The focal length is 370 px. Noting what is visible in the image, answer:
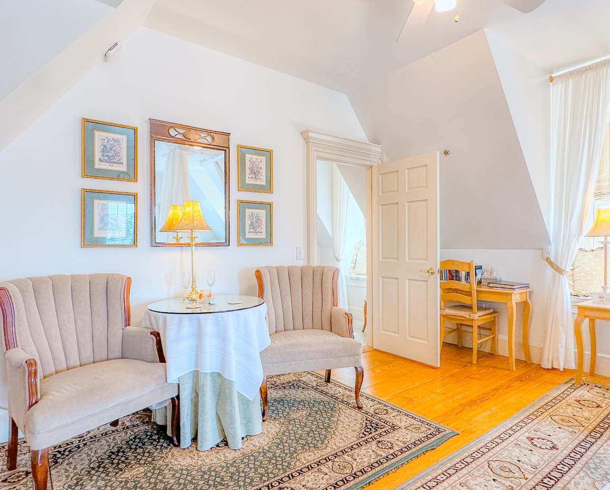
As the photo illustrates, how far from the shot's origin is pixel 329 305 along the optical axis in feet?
9.89

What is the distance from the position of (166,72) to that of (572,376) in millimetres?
4216

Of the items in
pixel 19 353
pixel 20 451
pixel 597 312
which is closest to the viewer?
pixel 19 353

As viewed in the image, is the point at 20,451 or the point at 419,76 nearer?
the point at 20,451

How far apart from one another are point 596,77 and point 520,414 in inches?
111

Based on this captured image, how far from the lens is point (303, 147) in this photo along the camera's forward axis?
11.8 feet

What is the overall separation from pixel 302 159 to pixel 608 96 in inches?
104

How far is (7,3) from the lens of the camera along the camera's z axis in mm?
1490

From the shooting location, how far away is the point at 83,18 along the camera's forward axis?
166 cm

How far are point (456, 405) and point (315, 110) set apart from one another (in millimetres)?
2890

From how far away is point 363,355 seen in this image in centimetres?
395

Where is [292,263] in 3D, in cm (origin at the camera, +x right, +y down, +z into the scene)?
(-12, 17, 352)

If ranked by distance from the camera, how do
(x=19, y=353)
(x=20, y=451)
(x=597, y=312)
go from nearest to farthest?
(x=19, y=353) < (x=20, y=451) < (x=597, y=312)

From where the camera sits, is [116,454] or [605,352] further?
[605,352]

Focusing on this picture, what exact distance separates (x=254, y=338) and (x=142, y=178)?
1.44 m

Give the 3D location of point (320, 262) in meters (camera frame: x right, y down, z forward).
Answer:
(0.26, 0.29, 6.31)

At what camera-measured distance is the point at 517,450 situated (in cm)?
209

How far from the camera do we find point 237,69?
3.22 m

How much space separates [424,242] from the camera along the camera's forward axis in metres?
3.61

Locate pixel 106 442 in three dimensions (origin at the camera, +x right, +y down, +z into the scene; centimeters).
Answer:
(-116, 115, 218)

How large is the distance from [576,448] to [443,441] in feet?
2.37

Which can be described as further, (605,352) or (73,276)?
(605,352)

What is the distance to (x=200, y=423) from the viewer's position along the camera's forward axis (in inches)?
81.2
